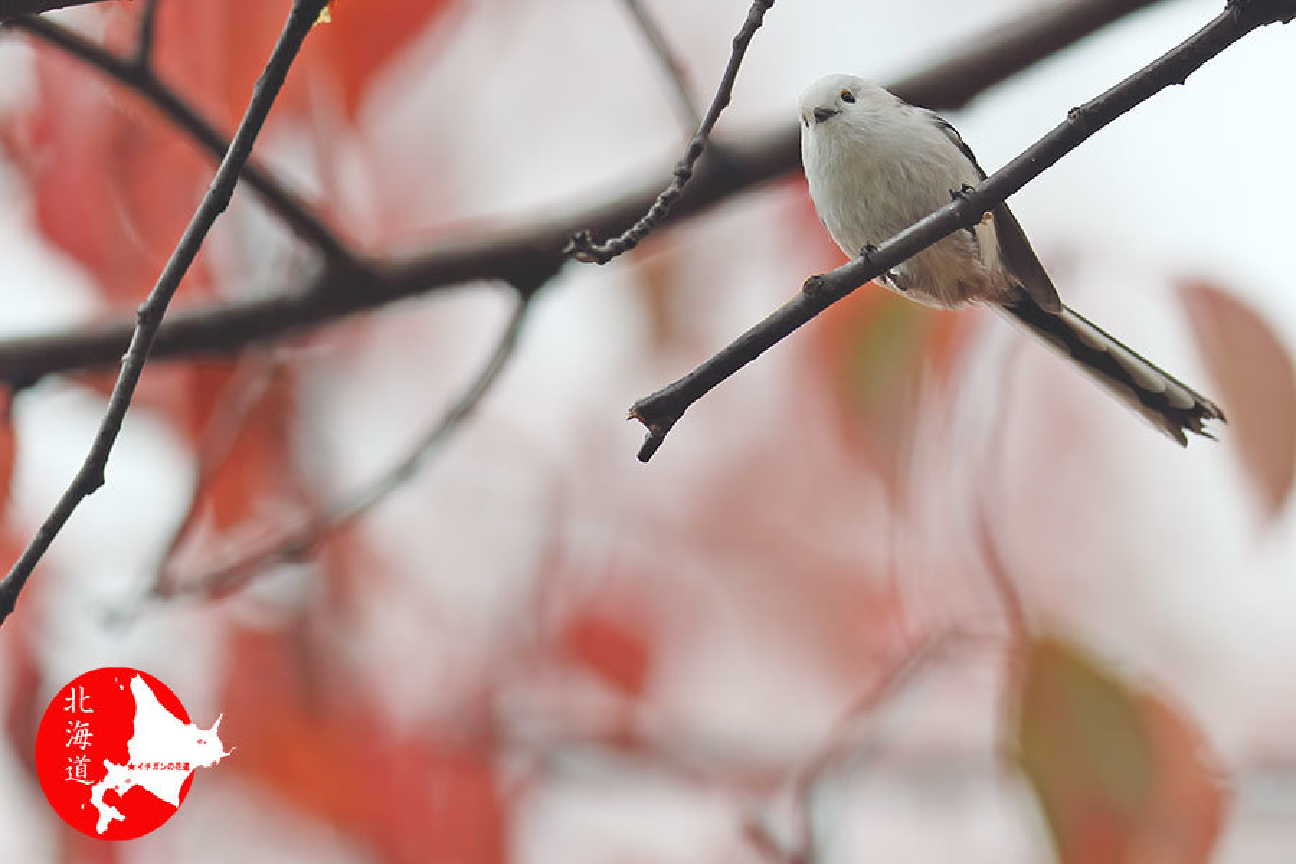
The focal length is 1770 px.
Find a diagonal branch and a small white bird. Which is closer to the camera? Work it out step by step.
Diagonal branch: pixel (357, 497), depth ≈ 54.4 cm
Small white bird: pixel (974, 262), depth ≈ 37.7 cm
Compare the depths: 37.7 < 54.4
Closer to the camera: small white bird
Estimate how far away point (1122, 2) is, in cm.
55.7
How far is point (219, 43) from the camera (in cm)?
51.7
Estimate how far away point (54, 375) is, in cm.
57.5
